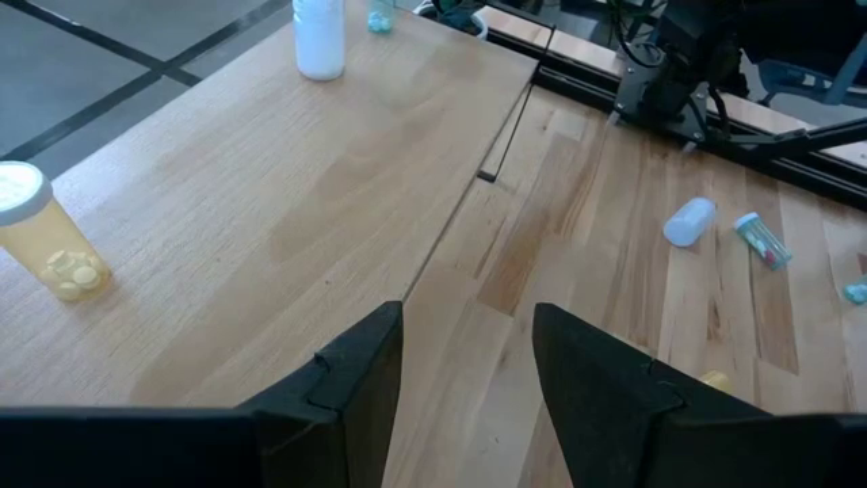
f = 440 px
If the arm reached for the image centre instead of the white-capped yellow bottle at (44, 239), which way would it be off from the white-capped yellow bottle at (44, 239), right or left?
right

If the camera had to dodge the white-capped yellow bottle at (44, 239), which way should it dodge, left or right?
right

